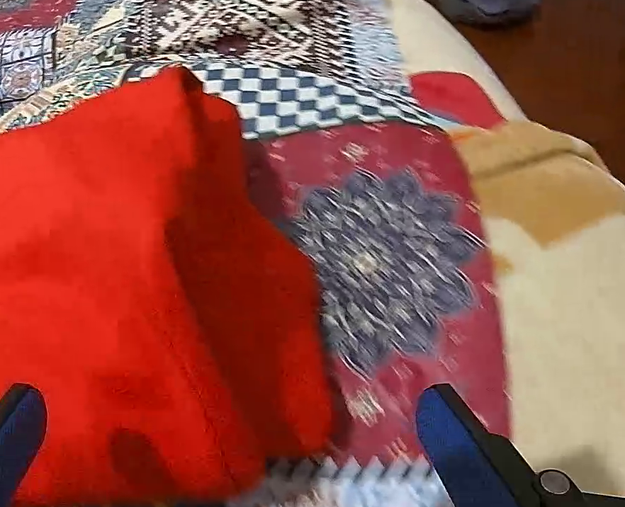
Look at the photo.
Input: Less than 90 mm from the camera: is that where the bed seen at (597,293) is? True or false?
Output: False
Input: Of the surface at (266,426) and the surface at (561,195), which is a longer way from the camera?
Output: The surface at (561,195)
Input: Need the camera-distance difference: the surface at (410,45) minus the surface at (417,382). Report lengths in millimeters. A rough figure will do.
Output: Roughly 202 mm
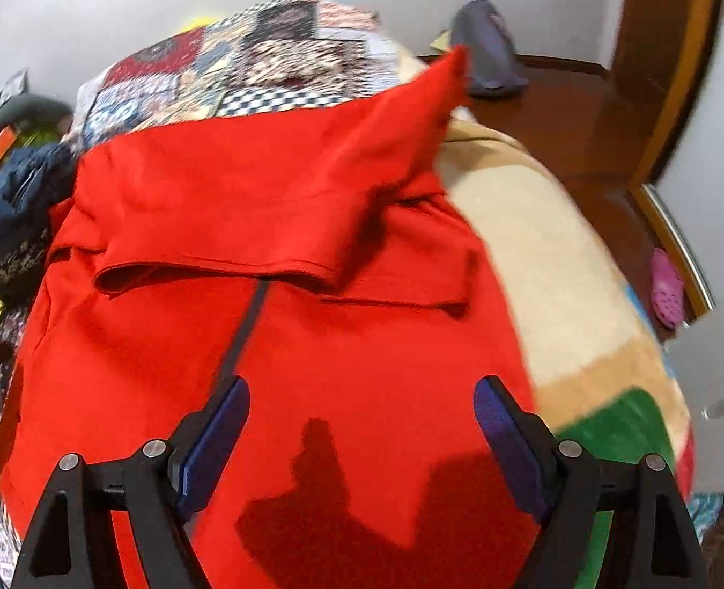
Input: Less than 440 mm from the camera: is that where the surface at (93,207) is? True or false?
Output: True
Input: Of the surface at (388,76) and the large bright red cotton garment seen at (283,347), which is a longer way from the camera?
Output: The surface at (388,76)
